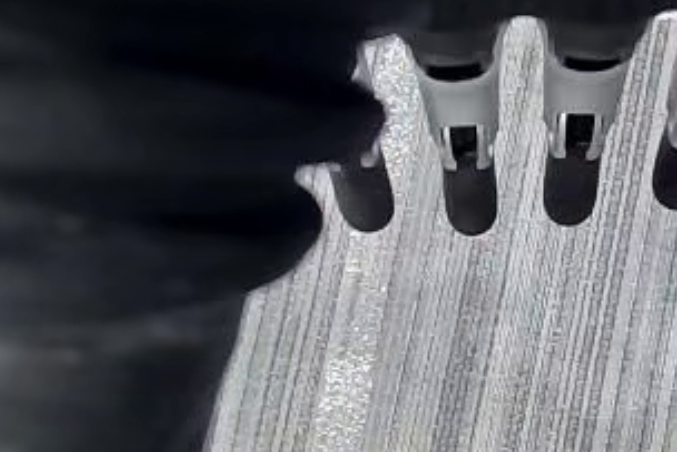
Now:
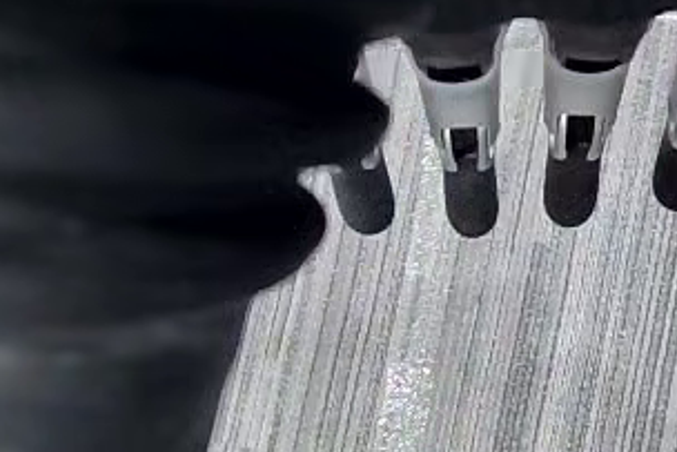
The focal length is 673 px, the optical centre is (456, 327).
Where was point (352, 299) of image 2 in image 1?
[292, 296]
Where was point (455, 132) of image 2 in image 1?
on the gripper
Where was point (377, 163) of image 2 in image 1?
on the gripper
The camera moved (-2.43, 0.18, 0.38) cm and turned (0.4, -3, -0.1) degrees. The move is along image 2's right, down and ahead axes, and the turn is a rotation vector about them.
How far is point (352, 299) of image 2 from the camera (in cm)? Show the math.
Same point in image 1: (292, 296)
Lens distortion: small
Without the rotation = (292, 296) rotated by (-0.4, 3, 0.1) degrees = (329, 301)
Disparity in x = 329 - 352 = -23 px
Pixels from centre = 329 - 456 = -127 px
Depth = (focal length * move right - pixels from centre * move ahead) / disparity = (673 * (-2.43) - (-127) * 0.38) / (-23) = (-1635.39 - (-48.26)) / (-23) = -1587.13 / (-23) = 69.0 cm
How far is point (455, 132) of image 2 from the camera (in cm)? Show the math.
Same point in image 1: it moves with the camera, so can't triangulate
Depth ≈ 14.8 cm
